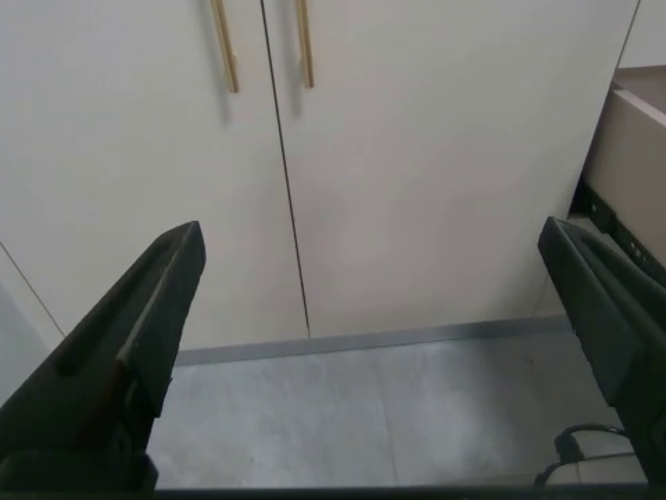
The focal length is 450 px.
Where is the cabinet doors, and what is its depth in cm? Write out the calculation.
Position in the image: (428, 140)
Opposite edges: (287, 168), (580, 168)
Size in the image = 580 - 287 = 293 px
Physical size ~ 40.6 cm
Depth = focal length * physical size / size in the image = 450 * 40.6 / 293 = 62.4 cm
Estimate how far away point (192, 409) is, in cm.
82.6
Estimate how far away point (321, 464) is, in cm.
73.9
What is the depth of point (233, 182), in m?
0.590
